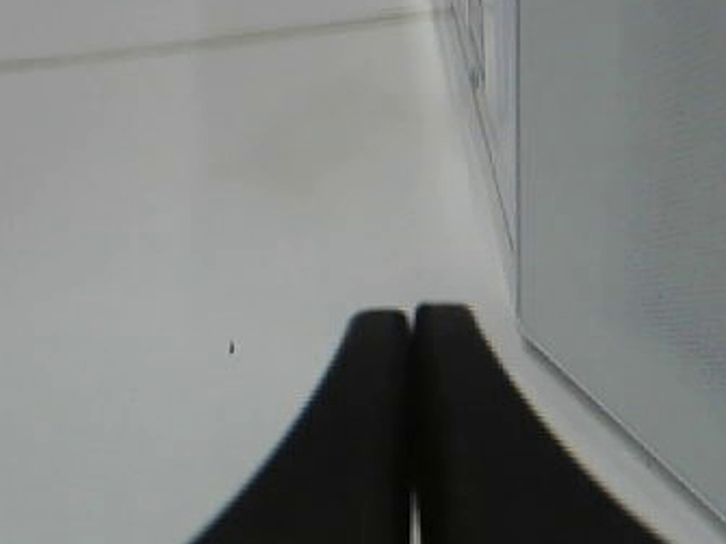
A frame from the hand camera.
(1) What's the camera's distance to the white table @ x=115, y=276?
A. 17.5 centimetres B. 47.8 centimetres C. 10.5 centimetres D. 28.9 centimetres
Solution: B
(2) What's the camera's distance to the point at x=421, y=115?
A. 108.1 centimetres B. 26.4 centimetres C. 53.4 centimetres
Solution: C
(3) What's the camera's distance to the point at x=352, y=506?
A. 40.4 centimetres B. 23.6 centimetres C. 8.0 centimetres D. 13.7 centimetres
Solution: C
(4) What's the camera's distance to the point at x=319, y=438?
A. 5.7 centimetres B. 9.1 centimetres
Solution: B
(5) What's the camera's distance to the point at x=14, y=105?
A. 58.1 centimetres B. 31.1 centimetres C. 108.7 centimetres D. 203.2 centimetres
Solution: A
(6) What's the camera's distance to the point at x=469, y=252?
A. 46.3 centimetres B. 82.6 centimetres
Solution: A
